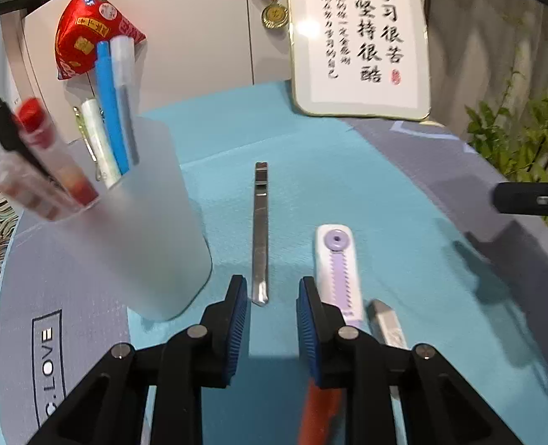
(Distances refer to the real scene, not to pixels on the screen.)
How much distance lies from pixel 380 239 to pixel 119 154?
0.561ft

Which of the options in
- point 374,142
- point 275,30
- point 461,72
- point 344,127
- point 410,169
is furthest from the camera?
point 461,72

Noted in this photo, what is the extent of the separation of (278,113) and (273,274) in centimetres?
22.0

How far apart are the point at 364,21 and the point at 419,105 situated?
134 millimetres

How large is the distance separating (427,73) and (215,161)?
302mm

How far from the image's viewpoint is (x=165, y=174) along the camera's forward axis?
96 mm

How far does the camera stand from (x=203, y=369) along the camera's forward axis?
0.215 ft

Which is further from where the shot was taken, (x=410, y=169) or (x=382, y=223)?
(x=410, y=169)

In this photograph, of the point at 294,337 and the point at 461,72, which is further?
the point at 461,72

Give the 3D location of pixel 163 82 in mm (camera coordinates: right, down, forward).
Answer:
(-252, -316, 476)

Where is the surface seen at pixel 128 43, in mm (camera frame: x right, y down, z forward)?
(-75, -92, 91)

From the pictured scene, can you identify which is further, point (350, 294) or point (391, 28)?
point (391, 28)

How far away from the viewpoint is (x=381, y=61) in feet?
0.839

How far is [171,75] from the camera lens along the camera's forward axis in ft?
1.545

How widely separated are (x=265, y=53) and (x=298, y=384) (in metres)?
0.619

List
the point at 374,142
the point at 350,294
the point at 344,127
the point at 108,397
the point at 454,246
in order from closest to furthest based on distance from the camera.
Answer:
the point at 108,397, the point at 350,294, the point at 454,246, the point at 374,142, the point at 344,127

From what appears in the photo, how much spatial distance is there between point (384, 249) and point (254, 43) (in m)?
0.543

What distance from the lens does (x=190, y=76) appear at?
0.490 metres

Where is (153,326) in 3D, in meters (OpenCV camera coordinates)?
(-0.072, 0.063, 0.133)

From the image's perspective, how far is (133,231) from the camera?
8.8 cm

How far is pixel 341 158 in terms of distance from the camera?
23.3cm

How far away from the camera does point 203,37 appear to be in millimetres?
430

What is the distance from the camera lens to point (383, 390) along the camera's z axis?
0.167 feet
